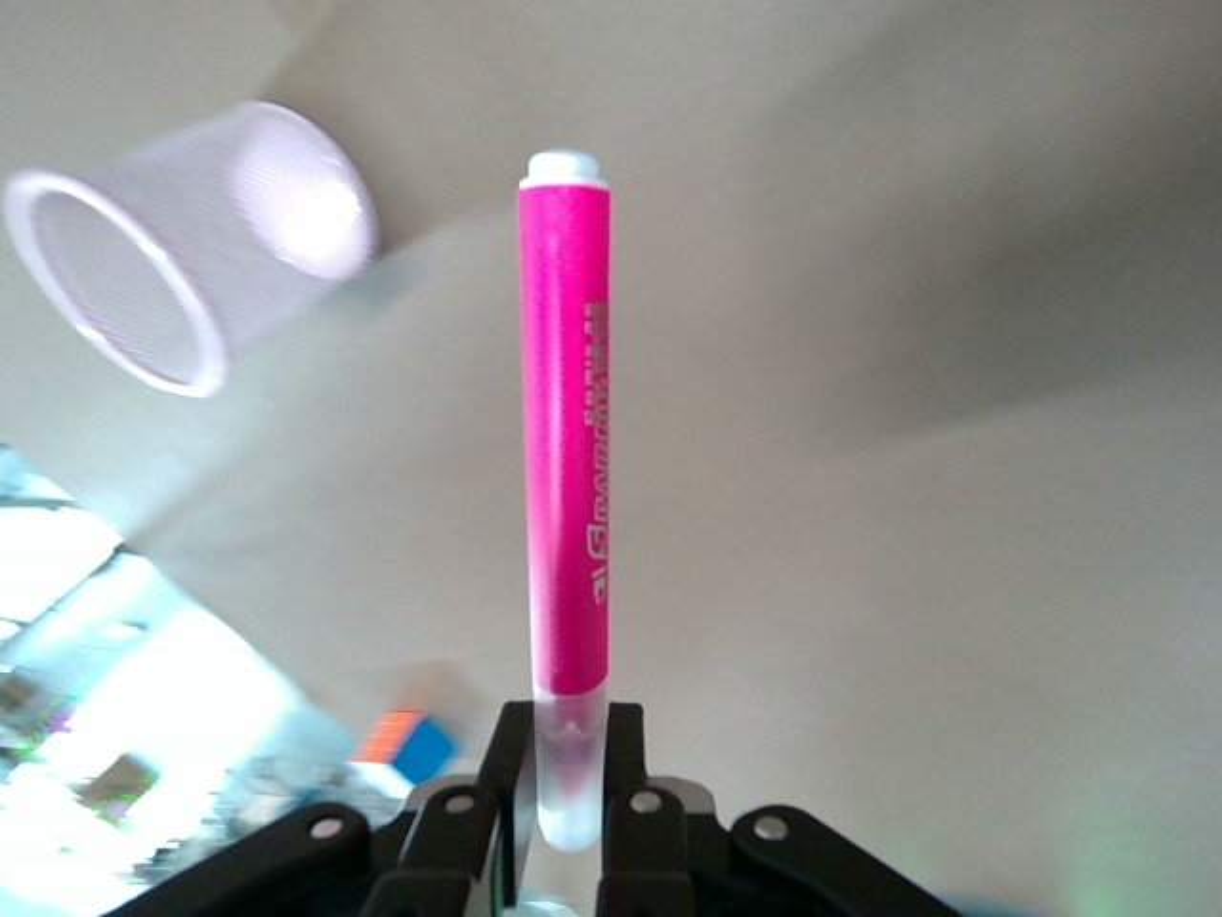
(1) Ignore everything else; how wide is the pink marker at (569, 423) in meters? Leave out the unit.
Solution: 0.014
(2) Find the depth of the pink marker at (569, 423). [meters] Leave out the unit.
Solution: 0.121
(3) What's the distance from my viewpoint to the pink cup at (188, 243) in meters? Leave out the unit.
Solution: 0.258
